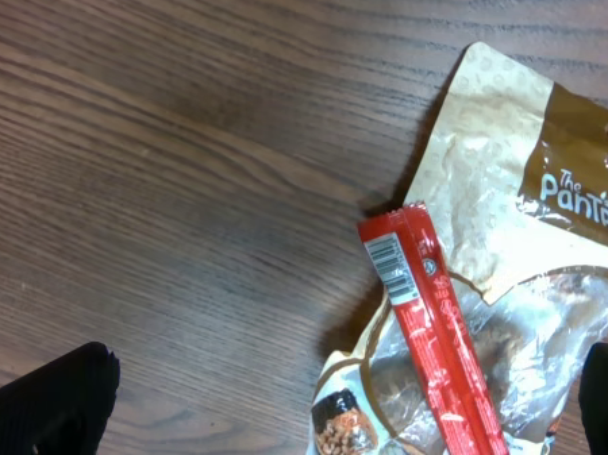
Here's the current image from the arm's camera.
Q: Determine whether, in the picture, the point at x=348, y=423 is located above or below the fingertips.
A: Below.
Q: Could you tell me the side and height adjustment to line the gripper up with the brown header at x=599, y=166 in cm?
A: 11.5 cm to the right, then 0.6 cm up.
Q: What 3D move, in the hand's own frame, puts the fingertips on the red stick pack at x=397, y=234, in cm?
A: 2.7 cm to the right, then 2.5 cm down, then 10.7 cm forward.
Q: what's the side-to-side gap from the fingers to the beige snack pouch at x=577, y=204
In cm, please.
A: 10.4 cm to the right.
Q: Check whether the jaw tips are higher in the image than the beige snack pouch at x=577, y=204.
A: No.
